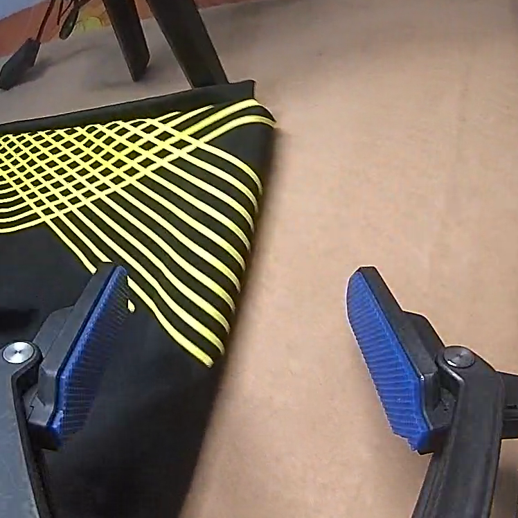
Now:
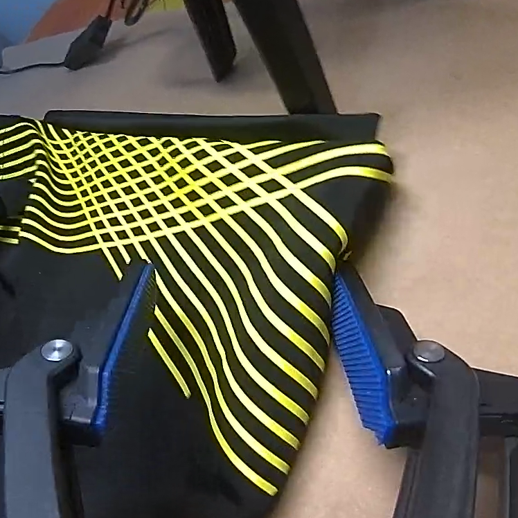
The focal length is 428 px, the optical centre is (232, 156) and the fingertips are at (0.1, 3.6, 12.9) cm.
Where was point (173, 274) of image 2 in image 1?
[113, 219]
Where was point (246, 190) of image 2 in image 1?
[162, 151]
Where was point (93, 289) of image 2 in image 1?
[47, 251]
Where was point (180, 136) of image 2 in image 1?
[102, 122]
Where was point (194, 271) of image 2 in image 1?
[130, 220]
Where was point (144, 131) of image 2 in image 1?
[71, 123]
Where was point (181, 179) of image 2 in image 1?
[107, 153]
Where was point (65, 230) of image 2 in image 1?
[6, 213]
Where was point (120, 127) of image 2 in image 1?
[50, 125]
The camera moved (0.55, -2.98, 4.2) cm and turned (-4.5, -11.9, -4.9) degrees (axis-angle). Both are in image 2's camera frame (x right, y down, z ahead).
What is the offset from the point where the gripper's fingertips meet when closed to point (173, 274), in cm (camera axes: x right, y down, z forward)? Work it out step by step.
Same point in image 1: (113, 219)
Lens distortion: small
Without the rotation = (113, 219) rotated by (4.5, 11.9, 4.9) degrees = (202, 177)
Parallax in y = 177 - 274 = -97 px
Pixels from centre = 177 - 156 = 21 px
Depth = (focal length * move down - pixels from centre * move ahead) / parallax = (428 * (-2.98) - 21 * 4.2) / (-97) = (-1275.44 - 88.2) / (-97) = -1363.64 / (-97) = 14.1 cm
Right of the camera = (x - centre x) * depth / focal length = (173 - 232) * 14.1 / 428 = -1.9 cm
Down from the camera = (y - centre y) * depth / focal length = (274 - 156) * 14.1 / 428 = 3.9 cm
From the fingertips = (right, down, depth) - fingertips = (-1.9, 3.9, 14.1) - (0.1, 3.6, 12.9) = (-2.0, 0.3, 1.2) cm
If I closed now, would that point be between the fingertips? maybe
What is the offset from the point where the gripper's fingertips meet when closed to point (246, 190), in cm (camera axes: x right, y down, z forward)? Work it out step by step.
Same point in image 1: (162, 151)
Lens distortion: small
Without the rotation = (162, 151) rotated by (4.5, 11.9, 4.9) degrees = (253, 115)
Parallax in y = 115 - 190 = -75 px
Pixels from centre = 115 - 156 = -41 px
Depth = (focal length * move down - pixels from centre * move ahead) / parallax = (428 * (-2.98) - (-41) * 4.2) / (-75) = (-1275.44 - (-172.2)) / (-75) = -1103.24 / (-75) = 14.7 cm
Right of the camera = (x - centre x) * depth / focal length = (246 - 232) * 14.7 / 428 = 0.5 cm
Down from the camera = (y - centre y) * depth / focal length = (190 - 156) * 14.7 / 428 = 1.2 cm
From the fingertips = (right, down, depth) - fingertips = (0.5, 1.2, 14.7) - (0.1, 3.6, 12.9) = (0.4, -2.4, 1.8) cm
If I closed now, would that point be between the fingertips? no
